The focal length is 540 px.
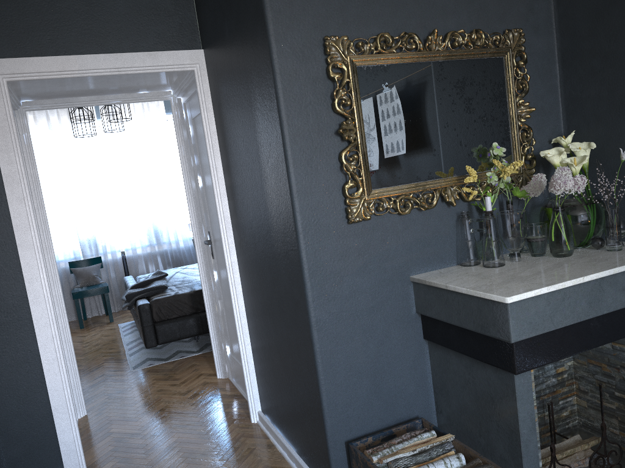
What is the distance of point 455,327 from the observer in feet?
7.37

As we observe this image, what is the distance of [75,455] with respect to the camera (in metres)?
2.98

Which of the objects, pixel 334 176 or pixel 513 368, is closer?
pixel 513 368

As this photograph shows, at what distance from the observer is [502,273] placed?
2.24 metres

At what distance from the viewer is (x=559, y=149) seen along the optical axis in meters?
2.53

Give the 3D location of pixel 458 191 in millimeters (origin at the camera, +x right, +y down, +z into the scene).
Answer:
(662, -232, 2463)

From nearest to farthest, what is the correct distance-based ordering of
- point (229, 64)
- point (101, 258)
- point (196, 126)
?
point (229, 64) < point (196, 126) < point (101, 258)

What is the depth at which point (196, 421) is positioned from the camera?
139 inches

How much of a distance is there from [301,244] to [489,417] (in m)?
1.03

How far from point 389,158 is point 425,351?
90cm

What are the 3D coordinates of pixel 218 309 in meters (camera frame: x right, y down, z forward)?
(-0.72, 0.52, 4.14)

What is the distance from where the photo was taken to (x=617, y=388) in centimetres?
258

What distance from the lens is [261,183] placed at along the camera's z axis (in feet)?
8.36

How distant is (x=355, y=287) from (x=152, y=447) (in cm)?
180

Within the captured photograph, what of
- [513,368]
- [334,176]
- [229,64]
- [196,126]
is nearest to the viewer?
[513,368]

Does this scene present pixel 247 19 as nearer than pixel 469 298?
No

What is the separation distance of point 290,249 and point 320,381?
58cm

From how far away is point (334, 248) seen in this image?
2289mm

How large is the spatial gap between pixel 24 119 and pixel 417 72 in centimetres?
271

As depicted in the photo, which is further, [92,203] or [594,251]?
[92,203]

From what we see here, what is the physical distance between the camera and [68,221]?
705 centimetres

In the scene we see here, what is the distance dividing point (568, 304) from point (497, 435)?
23.6 inches

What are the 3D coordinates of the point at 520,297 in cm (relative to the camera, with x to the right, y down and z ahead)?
(73, 19, 190)
